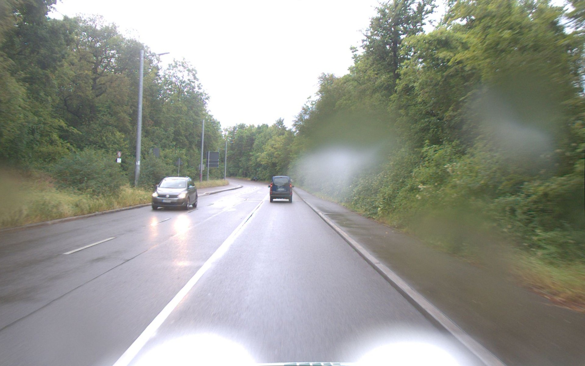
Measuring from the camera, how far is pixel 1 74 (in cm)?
1274

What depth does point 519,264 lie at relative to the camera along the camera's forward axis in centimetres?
770

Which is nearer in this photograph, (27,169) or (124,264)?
(124,264)

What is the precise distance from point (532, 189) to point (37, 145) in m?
31.2

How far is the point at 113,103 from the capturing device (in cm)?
4797

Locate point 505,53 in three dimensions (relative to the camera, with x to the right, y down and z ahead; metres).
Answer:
(4.39, -2.54, 10.36)

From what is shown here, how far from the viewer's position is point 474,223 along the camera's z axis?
10.9 metres

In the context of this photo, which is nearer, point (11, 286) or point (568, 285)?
point (568, 285)

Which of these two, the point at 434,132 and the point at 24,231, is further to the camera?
the point at 434,132

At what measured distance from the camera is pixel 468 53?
11073 millimetres

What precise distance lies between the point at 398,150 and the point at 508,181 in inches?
433

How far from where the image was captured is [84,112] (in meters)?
51.2

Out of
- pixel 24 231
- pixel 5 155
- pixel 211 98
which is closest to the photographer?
pixel 24 231

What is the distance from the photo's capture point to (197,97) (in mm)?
69375

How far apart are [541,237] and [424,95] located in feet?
26.4

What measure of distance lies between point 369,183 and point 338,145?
73.1 feet

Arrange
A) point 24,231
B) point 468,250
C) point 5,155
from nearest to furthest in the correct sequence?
point 468,250, point 24,231, point 5,155

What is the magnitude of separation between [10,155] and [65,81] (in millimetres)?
19391

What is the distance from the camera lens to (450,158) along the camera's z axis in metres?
13.3

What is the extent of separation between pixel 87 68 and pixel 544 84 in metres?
52.3

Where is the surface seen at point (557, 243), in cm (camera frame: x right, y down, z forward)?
(400, 93, 755)

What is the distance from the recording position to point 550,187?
7904mm

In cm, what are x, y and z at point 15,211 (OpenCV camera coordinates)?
(-778, 83, 1356)
